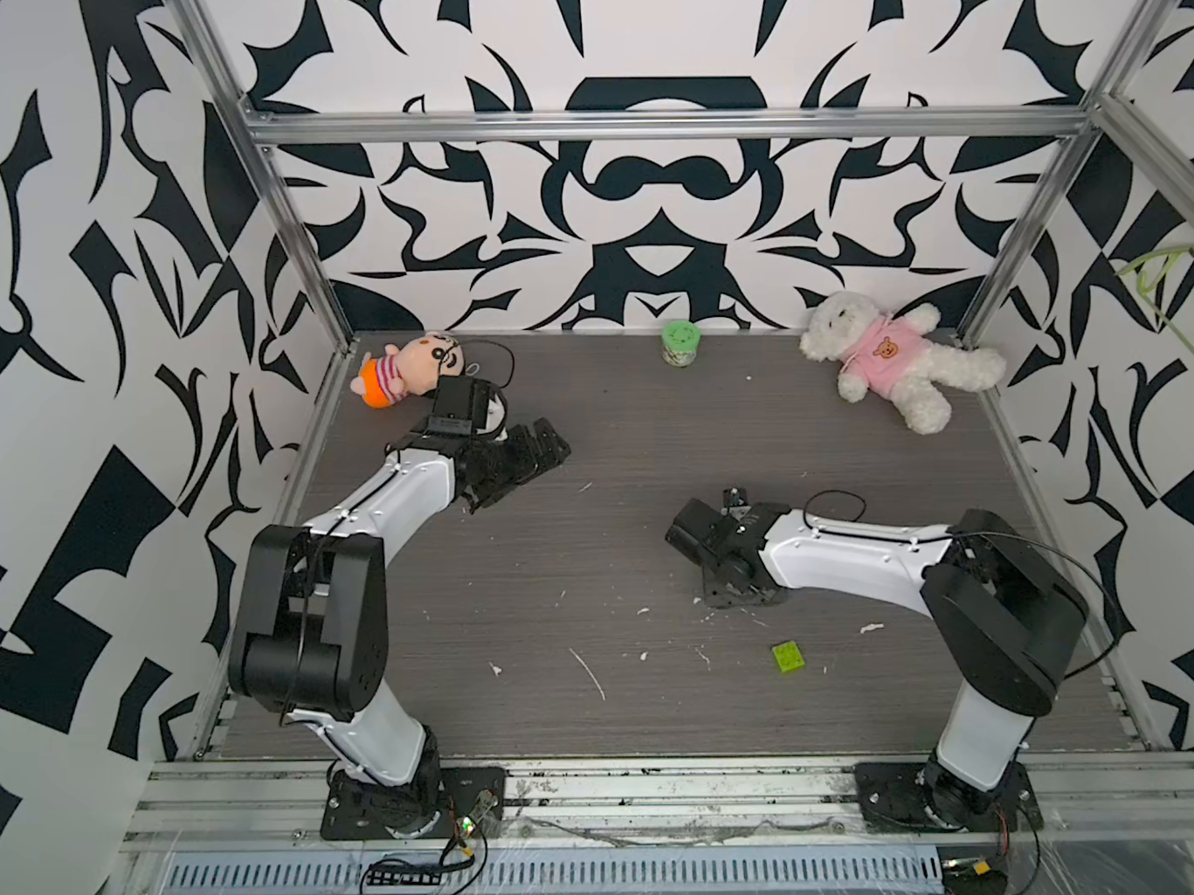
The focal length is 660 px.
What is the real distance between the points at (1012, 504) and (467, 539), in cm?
83.3
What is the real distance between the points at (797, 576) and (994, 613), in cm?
17.8
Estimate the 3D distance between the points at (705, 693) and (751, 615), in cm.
12.1
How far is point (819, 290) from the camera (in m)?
1.194
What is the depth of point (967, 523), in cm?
52.1
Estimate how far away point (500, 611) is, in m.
0.904
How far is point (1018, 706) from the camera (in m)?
0.483
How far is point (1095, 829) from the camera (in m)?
0.743
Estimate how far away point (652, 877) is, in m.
0.715
